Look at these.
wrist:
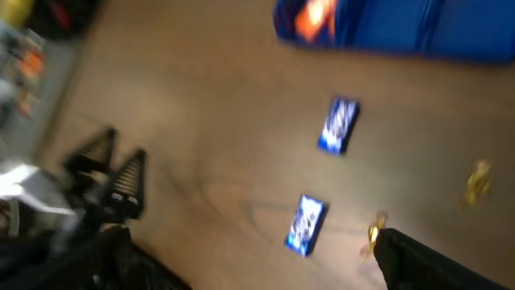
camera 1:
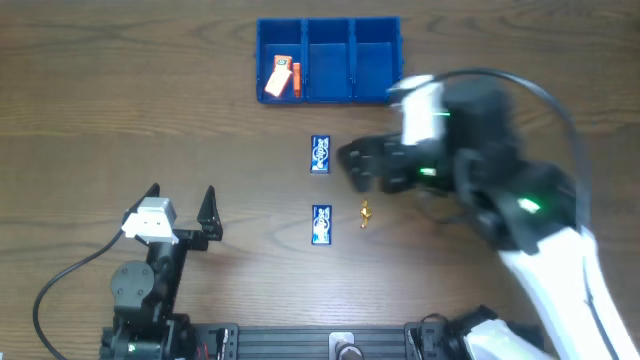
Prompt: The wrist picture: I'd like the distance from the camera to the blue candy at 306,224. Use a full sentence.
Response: Looking through the camera, the blue candy at 306,224 is about 36.6 cm away.

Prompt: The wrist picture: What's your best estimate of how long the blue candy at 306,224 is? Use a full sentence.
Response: The span of the blue candy at 306,224 along its longest direction is 7.9 cm.

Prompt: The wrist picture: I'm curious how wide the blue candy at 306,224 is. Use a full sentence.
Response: The blue candy at 306,224 is roughly 4.1 cm across.

